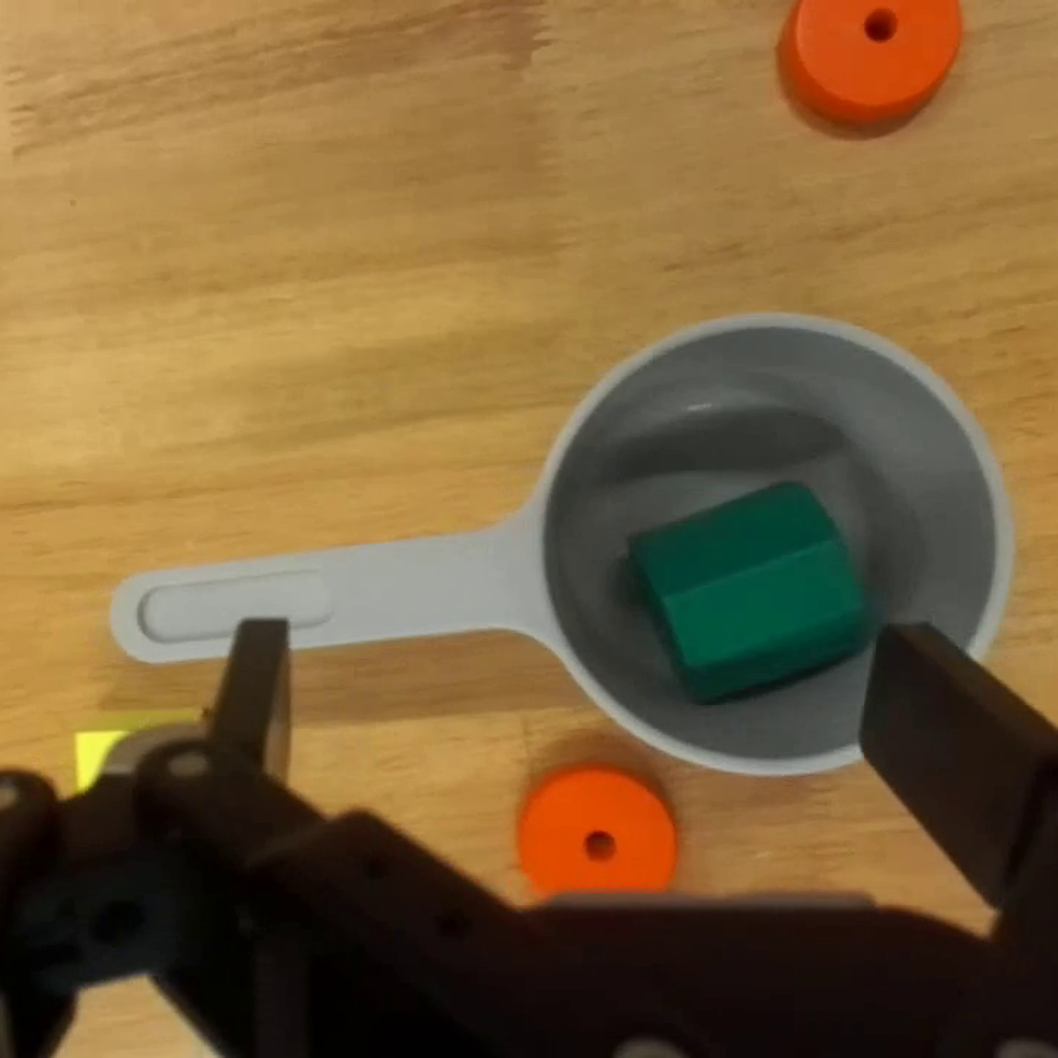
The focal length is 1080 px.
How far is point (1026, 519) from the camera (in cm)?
25.1
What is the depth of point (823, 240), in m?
0.253
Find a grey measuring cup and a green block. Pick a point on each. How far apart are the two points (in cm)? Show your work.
Grey measuring cup: at (385, 592), depth ≈ 20.8 cm
Green block: at (751, 588), depth ≈ 21.8 cm
Offset in the image plane ≈ 7.4 cm
Depth offset = 21.8 - 20.8 = 1.0 cm
Straight-line distance = sqrt(offset in the image plane^2 + depth offset^2) = sqrt(7.4^2 + 1.0^2) = 7.5 cm
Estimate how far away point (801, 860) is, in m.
0.258
